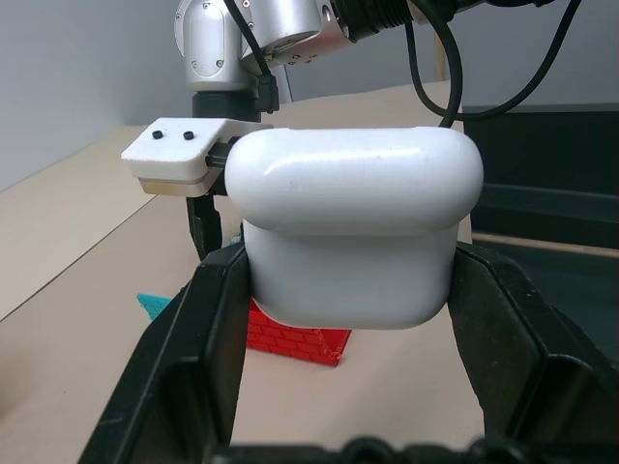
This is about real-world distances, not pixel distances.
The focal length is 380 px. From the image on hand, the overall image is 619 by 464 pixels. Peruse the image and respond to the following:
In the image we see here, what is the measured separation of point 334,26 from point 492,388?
244mm

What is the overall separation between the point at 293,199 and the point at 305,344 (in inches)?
6.27

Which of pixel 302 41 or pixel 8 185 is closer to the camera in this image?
pixel 302 41

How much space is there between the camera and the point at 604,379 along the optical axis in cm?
5.5

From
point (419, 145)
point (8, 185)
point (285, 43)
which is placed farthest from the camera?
point (8, 185)

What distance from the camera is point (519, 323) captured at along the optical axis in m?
0.064

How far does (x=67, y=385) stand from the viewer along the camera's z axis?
0.243 meters

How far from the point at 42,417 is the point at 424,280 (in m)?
0.253

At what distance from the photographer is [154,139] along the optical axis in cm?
20.6

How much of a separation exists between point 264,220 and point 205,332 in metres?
0.024

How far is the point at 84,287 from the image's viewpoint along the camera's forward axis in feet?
1.123

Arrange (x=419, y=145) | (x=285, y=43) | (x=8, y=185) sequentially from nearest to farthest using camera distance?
1. (x=419, y=145)
2. (x=285, y=43)
3. (x=8, y=185)

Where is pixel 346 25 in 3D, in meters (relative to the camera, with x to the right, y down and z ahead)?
(0.025, -0.138, 0.252)

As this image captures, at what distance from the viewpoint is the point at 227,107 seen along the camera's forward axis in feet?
0.849

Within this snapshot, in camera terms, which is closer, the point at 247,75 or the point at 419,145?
the point at 419,145

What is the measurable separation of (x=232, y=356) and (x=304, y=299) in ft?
0.070

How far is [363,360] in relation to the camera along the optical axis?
0.702ft

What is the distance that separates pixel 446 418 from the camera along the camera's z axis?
0.574 ft

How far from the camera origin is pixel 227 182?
0.250 feet

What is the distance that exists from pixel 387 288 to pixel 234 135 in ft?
0.561

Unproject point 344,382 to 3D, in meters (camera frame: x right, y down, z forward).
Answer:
(0.019, 0.081, 0.205)

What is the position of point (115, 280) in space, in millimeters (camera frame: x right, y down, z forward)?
(-175, 43, 341)
